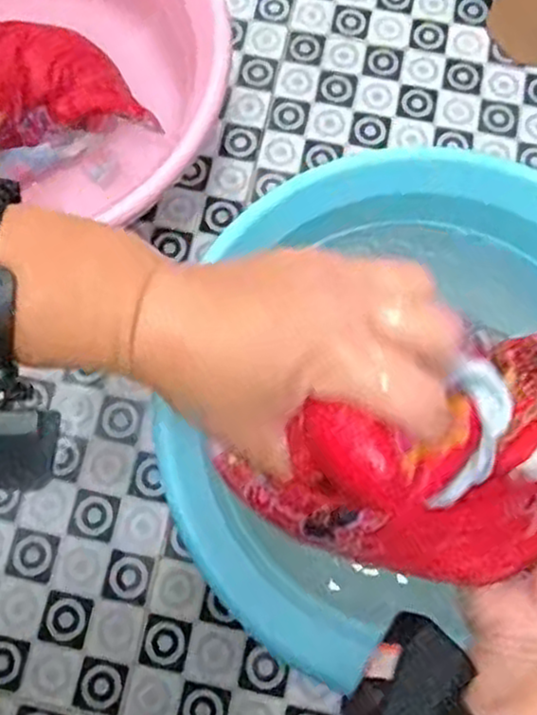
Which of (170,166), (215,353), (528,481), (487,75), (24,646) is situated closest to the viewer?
(215,353)

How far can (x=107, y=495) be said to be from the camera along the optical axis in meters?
0.58

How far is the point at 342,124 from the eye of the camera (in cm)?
65.8

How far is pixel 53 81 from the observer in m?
0.56

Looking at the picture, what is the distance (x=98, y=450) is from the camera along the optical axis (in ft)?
1.90

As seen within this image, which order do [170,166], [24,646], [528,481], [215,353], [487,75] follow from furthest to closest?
[487,75], [24,646], [170,166], [528,481], [215,353]

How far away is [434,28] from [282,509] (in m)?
0.57

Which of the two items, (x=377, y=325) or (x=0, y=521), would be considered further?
(x=0, y=521)

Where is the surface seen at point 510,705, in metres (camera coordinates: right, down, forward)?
(0.096, 0.137, 0.305)

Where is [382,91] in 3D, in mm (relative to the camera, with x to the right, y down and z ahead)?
(106, -249, 668)

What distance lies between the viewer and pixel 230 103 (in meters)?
0.66

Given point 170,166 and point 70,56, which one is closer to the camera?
point 170,166

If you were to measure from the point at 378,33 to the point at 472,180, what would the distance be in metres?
0.27

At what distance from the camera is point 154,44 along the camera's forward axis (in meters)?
0.64

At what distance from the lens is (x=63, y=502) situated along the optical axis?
0.57m

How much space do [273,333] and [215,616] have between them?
0.38 meters

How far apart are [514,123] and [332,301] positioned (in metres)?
0.50

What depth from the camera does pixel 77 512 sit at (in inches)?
22.55

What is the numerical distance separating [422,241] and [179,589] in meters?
0.32

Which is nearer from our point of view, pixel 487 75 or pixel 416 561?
pixel 416 561

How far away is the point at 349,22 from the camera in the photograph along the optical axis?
0.69 m

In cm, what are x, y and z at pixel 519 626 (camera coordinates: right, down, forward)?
(10.8, 11.5, 32.9)

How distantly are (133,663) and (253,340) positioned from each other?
395 millimetres
